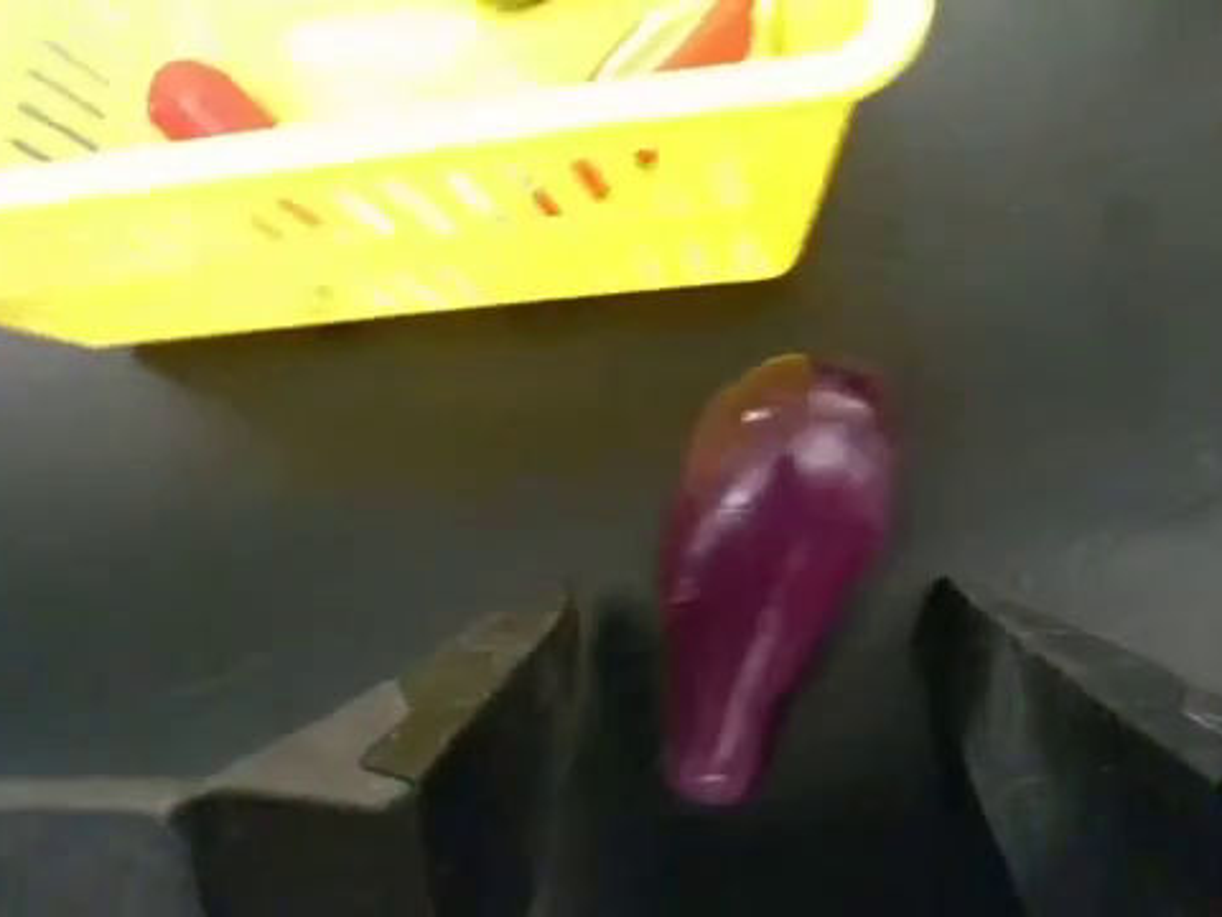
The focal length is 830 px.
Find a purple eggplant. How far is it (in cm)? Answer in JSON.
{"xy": [785, 505], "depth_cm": 9.8}
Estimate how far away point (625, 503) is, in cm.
12.3
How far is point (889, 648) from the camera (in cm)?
11.2
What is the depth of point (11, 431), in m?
0.148
